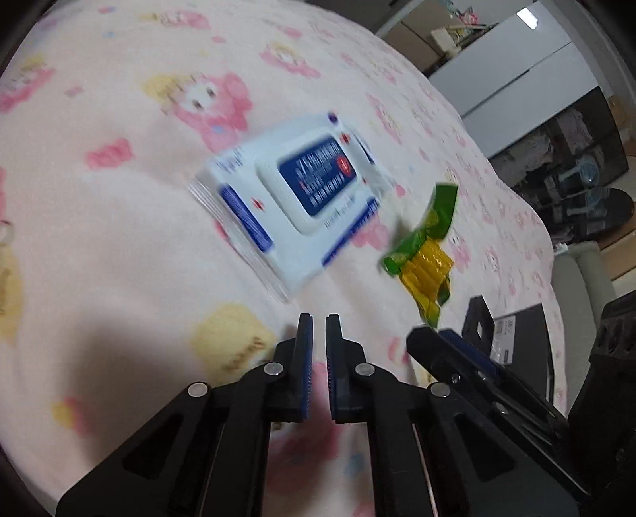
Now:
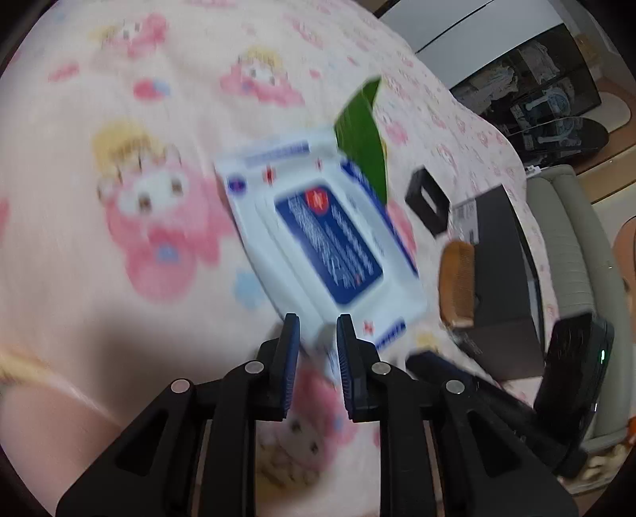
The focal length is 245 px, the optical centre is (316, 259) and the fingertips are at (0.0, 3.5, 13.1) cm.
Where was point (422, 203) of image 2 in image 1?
[475, 336]
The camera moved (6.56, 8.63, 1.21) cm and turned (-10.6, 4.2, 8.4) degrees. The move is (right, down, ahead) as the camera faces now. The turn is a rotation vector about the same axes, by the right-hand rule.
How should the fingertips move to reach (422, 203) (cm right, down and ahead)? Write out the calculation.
Same point in image 1: (475, 336)
Lens distortion: too large to triangulate
Depth: about 26.2 cm
Right of the camera: about 12.4 cm
Down from the camera: about -6.5 cm
Offset = (right, down, depth) - fingertips = (12.4, -6.5, 26.2) - (0.0, 3.5, 13.1) = (12.4, -10.0, 13.1) cm
Between the fingers? no
